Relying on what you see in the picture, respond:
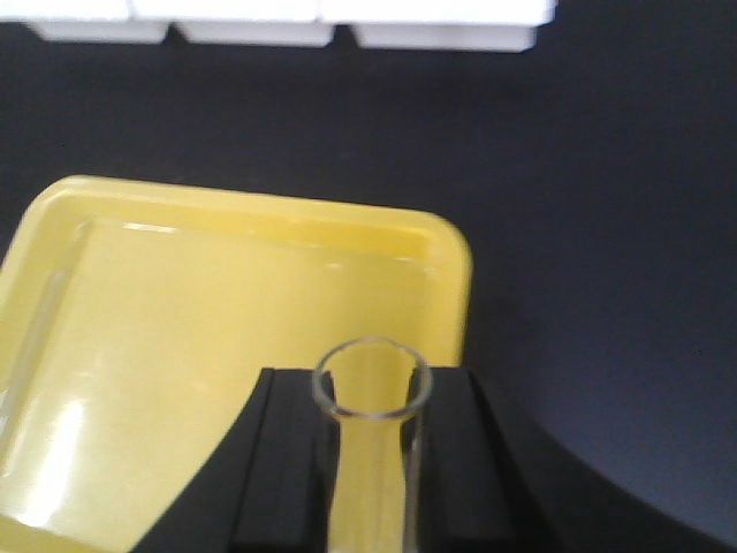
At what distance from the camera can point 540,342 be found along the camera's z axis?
341 mm

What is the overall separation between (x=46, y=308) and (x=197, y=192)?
0.466 ft

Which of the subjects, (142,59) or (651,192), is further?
(142,59)

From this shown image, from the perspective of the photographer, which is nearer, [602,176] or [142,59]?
[602,176]

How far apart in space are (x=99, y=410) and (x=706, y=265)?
1.310 ft

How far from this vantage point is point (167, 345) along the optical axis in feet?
1.31

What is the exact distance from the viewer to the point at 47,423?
397 mm

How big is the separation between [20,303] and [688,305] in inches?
17.26

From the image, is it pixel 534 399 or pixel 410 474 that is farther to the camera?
pixel 534 399

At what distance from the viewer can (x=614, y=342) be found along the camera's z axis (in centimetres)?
33.4

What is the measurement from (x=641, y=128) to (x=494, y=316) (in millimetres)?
162

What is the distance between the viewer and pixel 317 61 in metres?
0.46

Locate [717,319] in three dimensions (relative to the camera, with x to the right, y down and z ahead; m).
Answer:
(0.198, 0.035, 0.327)

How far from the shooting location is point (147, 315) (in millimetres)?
411

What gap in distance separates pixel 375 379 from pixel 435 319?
0.24m

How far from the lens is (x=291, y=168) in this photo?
427mm

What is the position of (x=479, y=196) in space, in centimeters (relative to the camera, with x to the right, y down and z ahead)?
(7.5, -4.1, 38.5)

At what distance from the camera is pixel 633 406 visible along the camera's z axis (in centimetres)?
32.0

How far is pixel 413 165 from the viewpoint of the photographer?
0.41 m

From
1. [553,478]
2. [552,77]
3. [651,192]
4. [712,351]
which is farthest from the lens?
[552,77]

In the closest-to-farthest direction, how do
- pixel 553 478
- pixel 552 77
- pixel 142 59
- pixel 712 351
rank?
pixel 553 478 → pixel 712 351 → pixel 552 77 → pixel 142 59

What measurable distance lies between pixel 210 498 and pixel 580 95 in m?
0.39

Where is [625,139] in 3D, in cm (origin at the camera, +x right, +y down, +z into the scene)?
(17.0, -7.8, 37.9)
